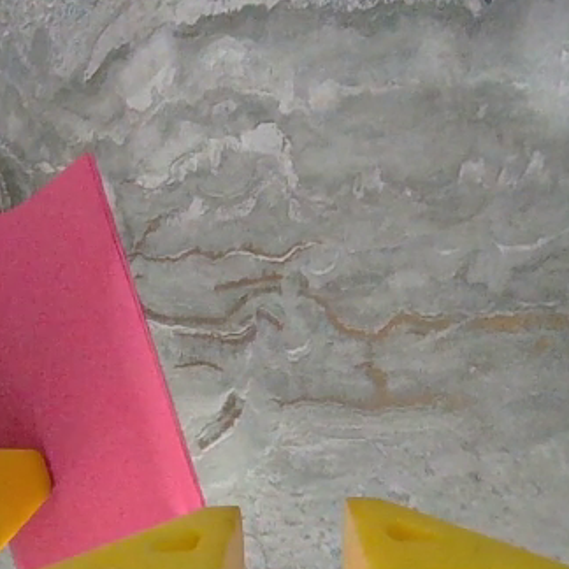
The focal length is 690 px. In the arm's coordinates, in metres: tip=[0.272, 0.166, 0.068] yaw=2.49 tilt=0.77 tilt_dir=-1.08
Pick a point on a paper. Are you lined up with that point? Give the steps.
Paper: pixel (57, 346)
Going straight down, the gripper lands at: (476, 424)
Error right in the image ≈ -0.144 m
Error up in the image ≈ -0.006 m (measured in the arm's xy plane; from this camera angle, the point appears above the landing spot)
Image right, in the arm's axes = (cos(yaw), sin(yaw)) = (cos(2.49), sin(2.49)) = (-0.795, 0.606)
Image up, in the arm's axes = (-sin(yaw), cos(yaw)) = (-0.606, -0.795)
Move = error right × image right + error up × image up = -0.144 × (-0.795, 0.606) + (-0.006) × (-0.606, -0.795) = (0.118, -0.082) m
New position = tip + move = (0.272, 0.166) + (0.118, -0.082) = (0.390, 0.084) m
Distance to move = √(0.118² + (-0.082)²) = 0.144 m
Lined up (within 0.02 m)? 0.144 ≥ 0.02, so no
